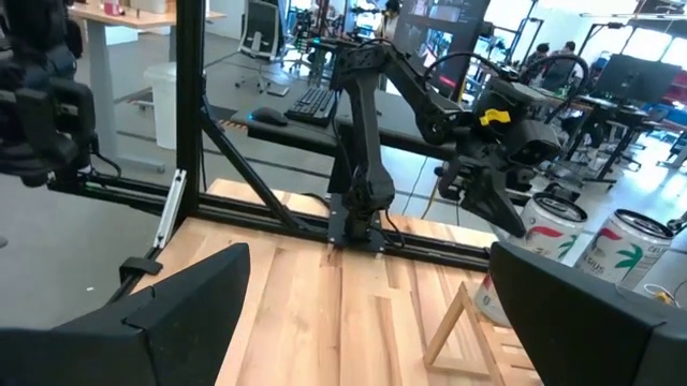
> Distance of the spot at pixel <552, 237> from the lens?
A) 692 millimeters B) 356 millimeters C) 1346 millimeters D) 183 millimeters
B) 356 millimeters
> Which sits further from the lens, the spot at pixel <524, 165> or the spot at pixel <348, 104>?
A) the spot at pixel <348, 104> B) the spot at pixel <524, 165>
A) the spot at pixel <348, 104>
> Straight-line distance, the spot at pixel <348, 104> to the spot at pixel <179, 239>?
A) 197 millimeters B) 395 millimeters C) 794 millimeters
C) 794 millimeters
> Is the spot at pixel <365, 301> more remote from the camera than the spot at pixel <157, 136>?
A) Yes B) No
B) No
